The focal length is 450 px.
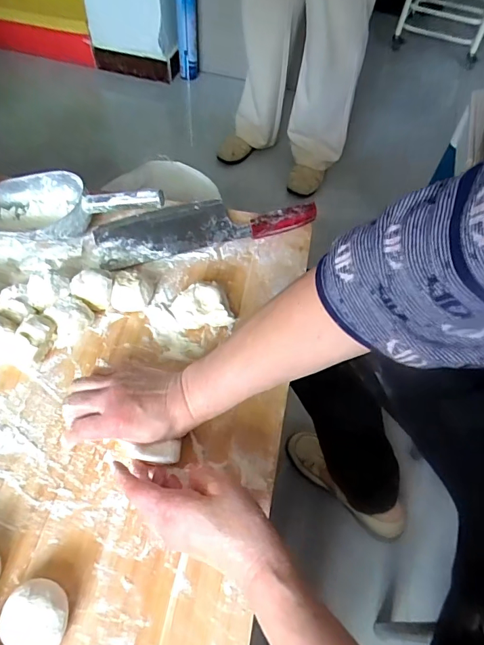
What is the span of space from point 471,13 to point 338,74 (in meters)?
1.011

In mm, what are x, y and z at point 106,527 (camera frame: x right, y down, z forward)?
(-126, 191, 414)

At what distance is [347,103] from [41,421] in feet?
3.965

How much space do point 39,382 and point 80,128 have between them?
4.511ft

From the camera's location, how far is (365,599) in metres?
0.810

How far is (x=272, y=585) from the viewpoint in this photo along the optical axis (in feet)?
1.024

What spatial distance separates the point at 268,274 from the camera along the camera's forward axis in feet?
1.953

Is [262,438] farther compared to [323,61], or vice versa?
[323,61]

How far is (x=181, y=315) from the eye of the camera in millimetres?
531

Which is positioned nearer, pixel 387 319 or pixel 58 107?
pixel 387 319

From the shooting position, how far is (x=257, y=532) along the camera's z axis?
330 millimetres

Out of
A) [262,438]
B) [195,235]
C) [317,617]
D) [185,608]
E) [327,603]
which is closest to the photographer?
[317,617]

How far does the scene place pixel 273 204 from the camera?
1.574m

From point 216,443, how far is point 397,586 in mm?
601

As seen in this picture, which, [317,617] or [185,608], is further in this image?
[185,608]

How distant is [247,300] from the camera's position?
561 mm

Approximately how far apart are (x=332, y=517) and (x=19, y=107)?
5.237 feet

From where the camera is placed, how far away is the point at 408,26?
1887 millimetres

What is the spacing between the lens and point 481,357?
0.310 metres

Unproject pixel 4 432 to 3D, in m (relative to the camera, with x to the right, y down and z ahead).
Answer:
(-0.247, 0.114, 0.458)

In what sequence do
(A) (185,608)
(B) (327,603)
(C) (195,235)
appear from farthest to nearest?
(B) (327,603) > (C) (195,235) > (A) (185,608)

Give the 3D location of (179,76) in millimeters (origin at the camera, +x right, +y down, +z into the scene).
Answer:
(-241, -948, 1731)

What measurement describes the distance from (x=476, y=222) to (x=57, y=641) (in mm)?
425
